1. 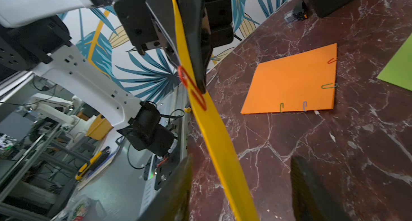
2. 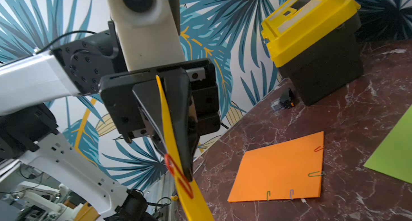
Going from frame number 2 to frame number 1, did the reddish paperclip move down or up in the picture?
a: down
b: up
b
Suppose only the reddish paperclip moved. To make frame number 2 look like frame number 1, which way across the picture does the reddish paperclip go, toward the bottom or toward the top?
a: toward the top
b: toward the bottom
a
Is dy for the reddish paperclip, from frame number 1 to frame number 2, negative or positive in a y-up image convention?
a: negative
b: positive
a
